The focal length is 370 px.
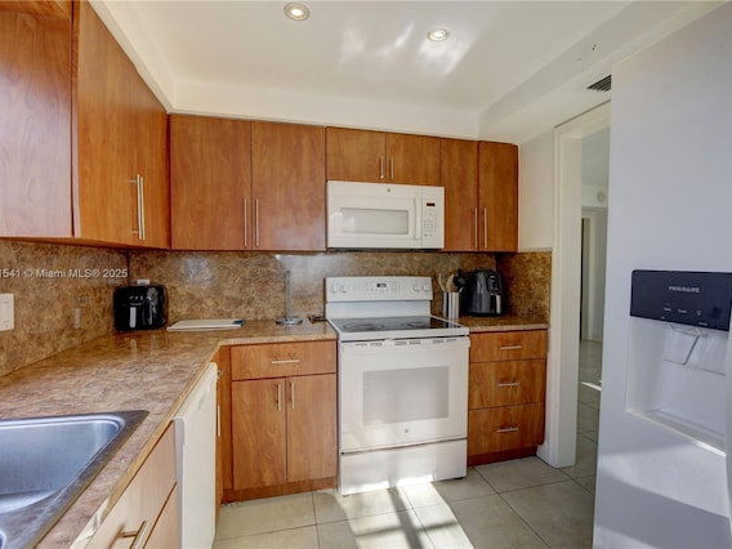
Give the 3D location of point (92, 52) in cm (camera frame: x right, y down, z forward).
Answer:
(-87, -71, 121)

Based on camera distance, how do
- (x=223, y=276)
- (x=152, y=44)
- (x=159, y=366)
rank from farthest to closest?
(x=223, y=276)
(x=152, y=44)
(x=159, y=366)

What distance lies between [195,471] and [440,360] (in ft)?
4.35

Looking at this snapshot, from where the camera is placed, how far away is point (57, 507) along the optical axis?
0.62 metres

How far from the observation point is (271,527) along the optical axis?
181 cm

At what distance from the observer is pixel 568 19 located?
1.53 m

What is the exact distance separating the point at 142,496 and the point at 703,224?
1.52 metres

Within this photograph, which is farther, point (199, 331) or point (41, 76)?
point (199, 331)

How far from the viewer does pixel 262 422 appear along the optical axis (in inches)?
76.8

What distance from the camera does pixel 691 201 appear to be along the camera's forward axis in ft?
3.25

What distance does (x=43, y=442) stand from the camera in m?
0.92

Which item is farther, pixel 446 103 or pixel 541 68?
pixel 446 103

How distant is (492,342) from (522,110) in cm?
136

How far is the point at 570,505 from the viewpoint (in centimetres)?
193

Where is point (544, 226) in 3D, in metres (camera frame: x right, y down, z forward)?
(1.16, -0.31, 2.38)

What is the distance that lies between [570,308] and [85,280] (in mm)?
2678

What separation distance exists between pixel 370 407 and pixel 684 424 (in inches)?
54.3

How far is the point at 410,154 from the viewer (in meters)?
2.40

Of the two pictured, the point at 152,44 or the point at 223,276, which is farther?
the point at 223,276

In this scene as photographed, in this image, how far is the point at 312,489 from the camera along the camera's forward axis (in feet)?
6.84

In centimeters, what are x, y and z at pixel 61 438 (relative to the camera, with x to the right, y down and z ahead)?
(-74, 40, 93)

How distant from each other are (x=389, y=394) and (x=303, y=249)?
100 cm

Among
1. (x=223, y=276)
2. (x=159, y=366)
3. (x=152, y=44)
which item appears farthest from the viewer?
(x=223, y=276)
